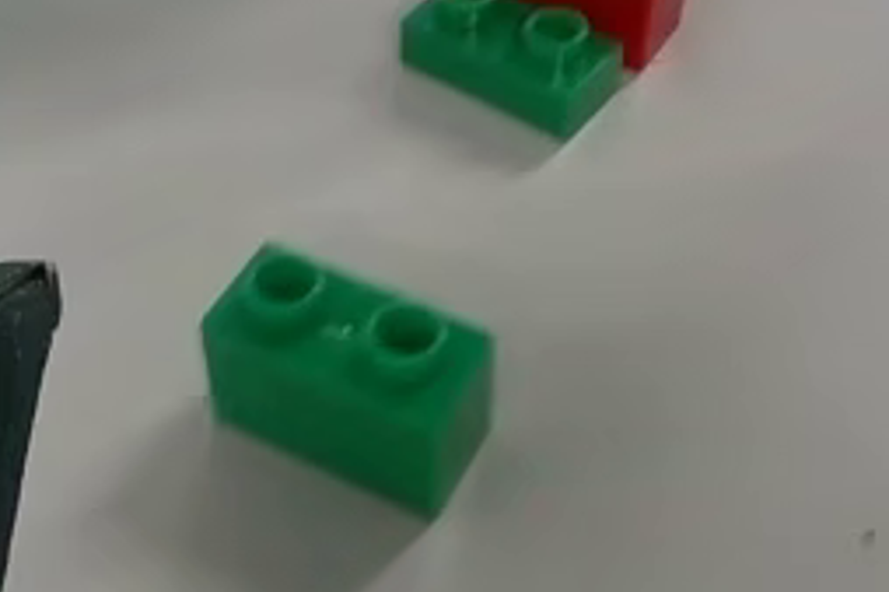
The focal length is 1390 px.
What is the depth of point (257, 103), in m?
0.22
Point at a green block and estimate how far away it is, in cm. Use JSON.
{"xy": [351, 376], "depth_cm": 16.1}
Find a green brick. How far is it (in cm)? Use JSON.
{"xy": [533, 61], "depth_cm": 21.2}
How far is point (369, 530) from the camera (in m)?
0.17
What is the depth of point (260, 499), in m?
0.17
